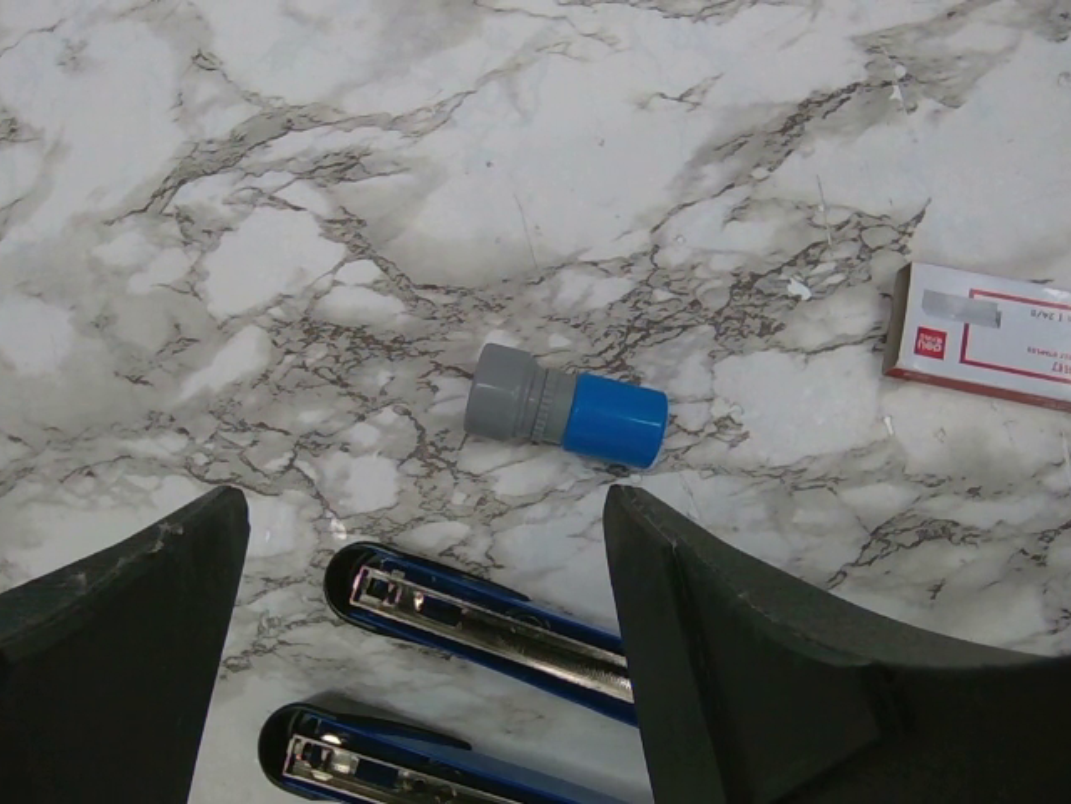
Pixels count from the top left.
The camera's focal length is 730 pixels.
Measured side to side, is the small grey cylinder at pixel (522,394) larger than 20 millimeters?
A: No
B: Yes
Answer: B: Yes
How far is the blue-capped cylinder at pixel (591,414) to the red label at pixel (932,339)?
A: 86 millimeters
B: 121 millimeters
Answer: B: 121 millimeters
